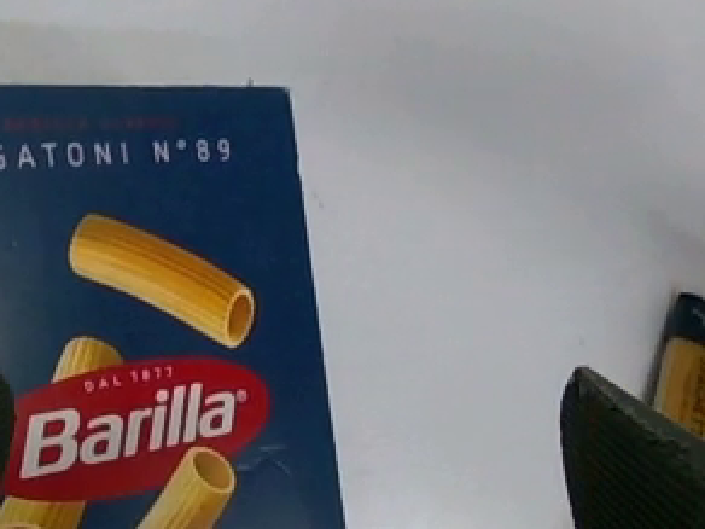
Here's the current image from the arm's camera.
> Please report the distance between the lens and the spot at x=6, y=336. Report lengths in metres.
0.239
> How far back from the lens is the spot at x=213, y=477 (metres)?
0.271
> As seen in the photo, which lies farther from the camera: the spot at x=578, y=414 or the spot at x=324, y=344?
spot at x=324, y=344
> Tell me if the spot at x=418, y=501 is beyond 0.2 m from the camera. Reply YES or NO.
YES
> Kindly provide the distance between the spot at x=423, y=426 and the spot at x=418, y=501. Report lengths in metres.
0.032
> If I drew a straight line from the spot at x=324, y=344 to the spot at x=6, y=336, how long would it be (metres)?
0.171
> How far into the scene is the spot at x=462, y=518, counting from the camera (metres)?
0.427
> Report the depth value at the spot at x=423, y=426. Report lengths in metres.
0.418
